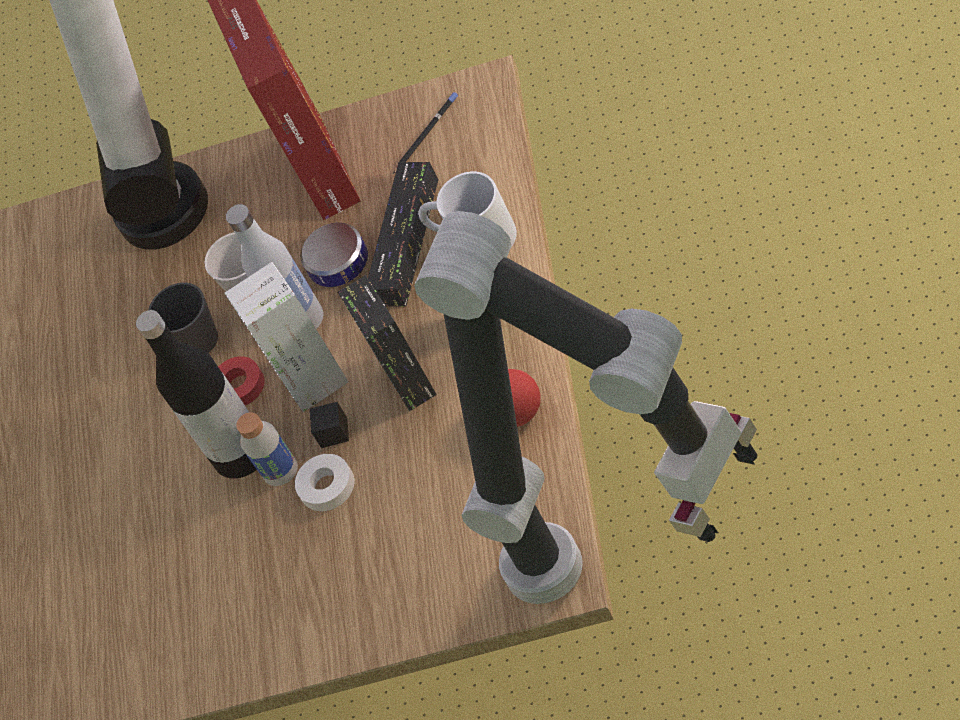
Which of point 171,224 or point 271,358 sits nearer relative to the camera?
point 271,358

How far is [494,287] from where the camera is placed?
2599 mm

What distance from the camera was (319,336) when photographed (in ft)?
10.94

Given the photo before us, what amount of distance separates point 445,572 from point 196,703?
1.105 feet

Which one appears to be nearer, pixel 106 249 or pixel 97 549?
pixel 97 549

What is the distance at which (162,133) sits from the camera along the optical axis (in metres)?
3.61

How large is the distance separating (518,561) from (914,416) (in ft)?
3.35

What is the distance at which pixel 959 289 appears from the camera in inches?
158.74

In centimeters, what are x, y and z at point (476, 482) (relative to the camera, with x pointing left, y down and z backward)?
(0.4, 13.6, -299.0)

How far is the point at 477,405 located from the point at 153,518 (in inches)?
28.83

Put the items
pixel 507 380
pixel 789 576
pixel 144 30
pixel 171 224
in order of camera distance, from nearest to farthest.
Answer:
pixel 507 380, pixel 171 224, pixel 789 576, pixel 144 30

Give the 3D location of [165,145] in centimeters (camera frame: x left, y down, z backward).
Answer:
(42.1, -28.7, -359.9)

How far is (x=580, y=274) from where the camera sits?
4.26 metres

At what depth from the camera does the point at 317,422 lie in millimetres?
3351

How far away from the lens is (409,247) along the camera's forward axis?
346.8 cm

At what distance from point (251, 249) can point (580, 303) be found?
0.82 metres

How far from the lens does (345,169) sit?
360.7cm
